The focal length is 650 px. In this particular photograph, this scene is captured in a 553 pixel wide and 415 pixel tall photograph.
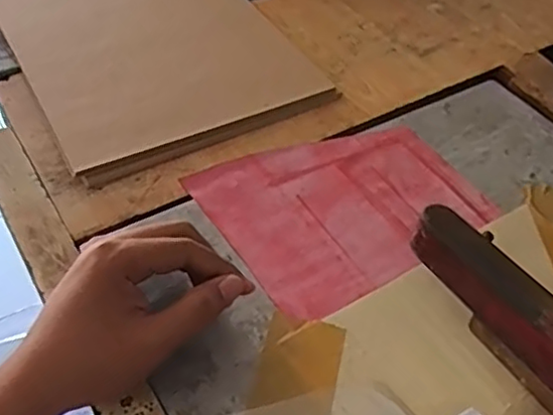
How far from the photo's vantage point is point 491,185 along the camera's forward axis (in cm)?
51.8

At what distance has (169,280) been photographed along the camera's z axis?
1.389 feet

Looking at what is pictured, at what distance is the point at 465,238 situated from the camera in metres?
0.40

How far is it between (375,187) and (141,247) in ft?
0.70

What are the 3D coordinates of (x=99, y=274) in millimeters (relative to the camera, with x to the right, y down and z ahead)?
(-98, 37, 353)

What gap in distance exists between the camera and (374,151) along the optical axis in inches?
21.05

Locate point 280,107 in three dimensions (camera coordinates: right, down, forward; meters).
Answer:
(0.003, -0.085, 0.555)

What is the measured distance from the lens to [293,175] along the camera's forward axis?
0.51 metres

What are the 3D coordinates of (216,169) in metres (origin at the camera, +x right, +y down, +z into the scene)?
(-0.048, -0.030, 0.515)

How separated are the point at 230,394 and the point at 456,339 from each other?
145 mm

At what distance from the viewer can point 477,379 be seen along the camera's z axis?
39.5 centimetres

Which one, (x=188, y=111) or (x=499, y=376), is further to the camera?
(x=188, y=111)

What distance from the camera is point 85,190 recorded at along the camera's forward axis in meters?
0.49

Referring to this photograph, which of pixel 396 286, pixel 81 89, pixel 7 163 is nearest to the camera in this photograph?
pixel 396 286

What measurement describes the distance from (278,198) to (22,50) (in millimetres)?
300

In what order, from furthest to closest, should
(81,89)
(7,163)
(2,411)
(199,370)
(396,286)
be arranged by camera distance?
(81,89) → (7,163) → (396,286) → (199,370) → (2,411)

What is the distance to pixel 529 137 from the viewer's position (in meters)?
0.56

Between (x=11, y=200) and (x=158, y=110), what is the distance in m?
0.14

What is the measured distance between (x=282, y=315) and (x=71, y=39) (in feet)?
1.19

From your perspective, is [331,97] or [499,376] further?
[331,97]

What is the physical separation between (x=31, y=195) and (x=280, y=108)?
21.5 centimetres

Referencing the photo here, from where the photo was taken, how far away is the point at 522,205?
50.2 centimetres

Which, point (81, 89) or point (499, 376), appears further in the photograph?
point (81, 89)
